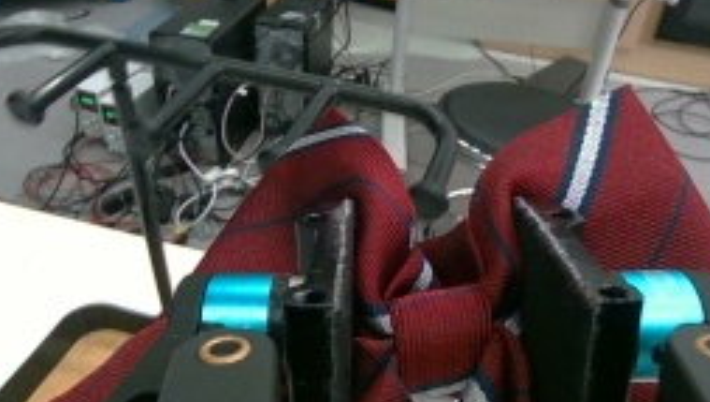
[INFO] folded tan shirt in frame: No.
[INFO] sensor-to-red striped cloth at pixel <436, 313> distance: 3.9in.
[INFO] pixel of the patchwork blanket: No patchwork blanket in view.
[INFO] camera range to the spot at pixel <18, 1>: 96.6in.
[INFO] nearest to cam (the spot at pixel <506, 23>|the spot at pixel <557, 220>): The spot at pixel <557, 220>.
